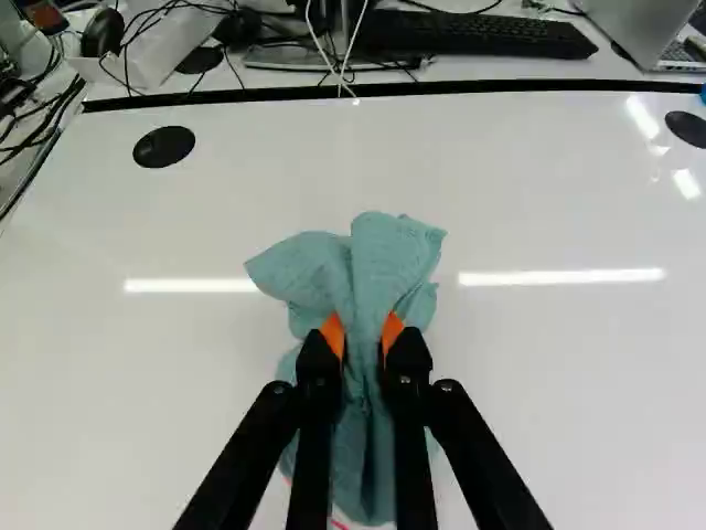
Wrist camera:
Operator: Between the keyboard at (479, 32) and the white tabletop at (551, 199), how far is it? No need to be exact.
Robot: 35 cm
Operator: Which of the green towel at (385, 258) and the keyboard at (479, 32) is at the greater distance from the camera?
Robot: the keyboard
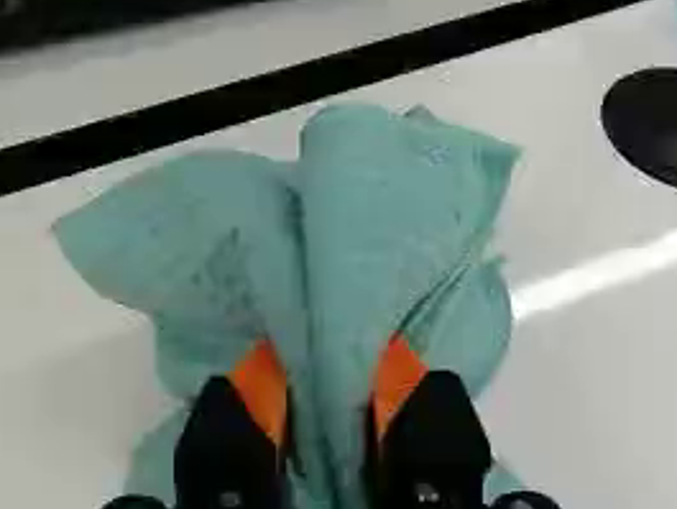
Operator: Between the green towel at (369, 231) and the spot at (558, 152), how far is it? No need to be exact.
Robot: 21 cm
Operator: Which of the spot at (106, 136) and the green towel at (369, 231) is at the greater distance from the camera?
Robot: the spot at (106, 136)
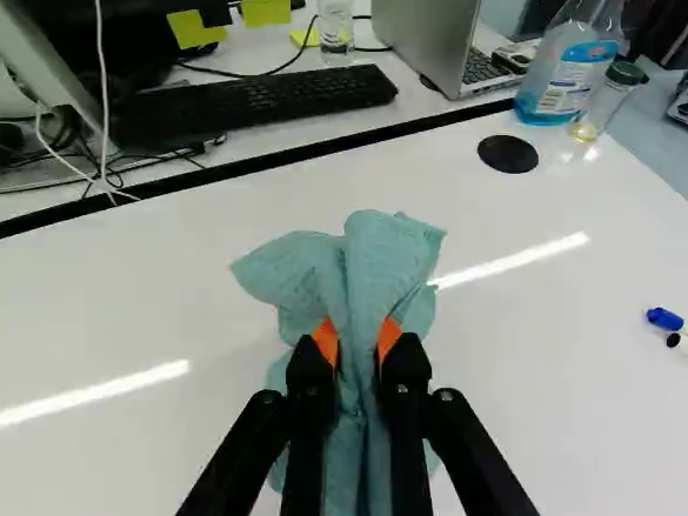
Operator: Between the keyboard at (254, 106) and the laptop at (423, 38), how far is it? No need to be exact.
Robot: 32 cm
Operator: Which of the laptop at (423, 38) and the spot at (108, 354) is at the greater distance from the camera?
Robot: the laptop at (423, 38)
